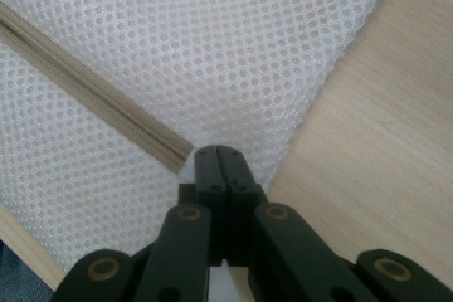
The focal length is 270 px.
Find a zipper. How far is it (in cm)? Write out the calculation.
Position in the image: (93, 91)
Opposite edges: (65, 88), (83, 64)
Apparent size = sqrt((83 - 65)^2 + (88 - 64)^2) = 30 px
Actual size: about 1.3 cm
Depth = focal length * actual size / apparent size = 270 * 1.3 / 30 = 11.7 cm
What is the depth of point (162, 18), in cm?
10.9
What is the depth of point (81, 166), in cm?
11.2
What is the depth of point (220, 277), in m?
0.091
